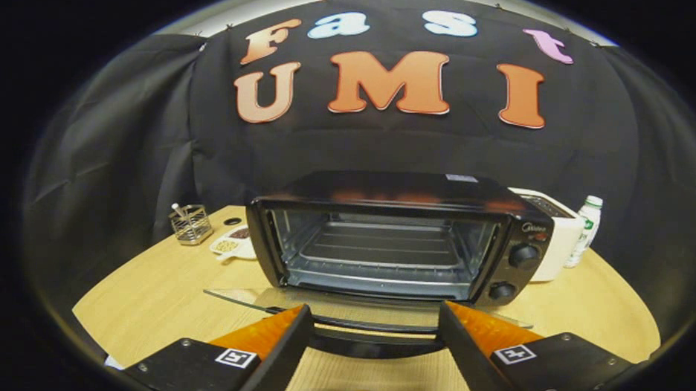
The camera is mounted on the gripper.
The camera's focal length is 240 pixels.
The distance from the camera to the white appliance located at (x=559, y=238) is 26.5 centimetres.
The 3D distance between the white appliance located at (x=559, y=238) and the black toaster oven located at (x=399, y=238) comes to 28.5 centimetres.
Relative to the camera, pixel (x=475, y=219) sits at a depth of 22.7 centimetres.
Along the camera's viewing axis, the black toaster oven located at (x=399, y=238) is 40.4 centimetres out.
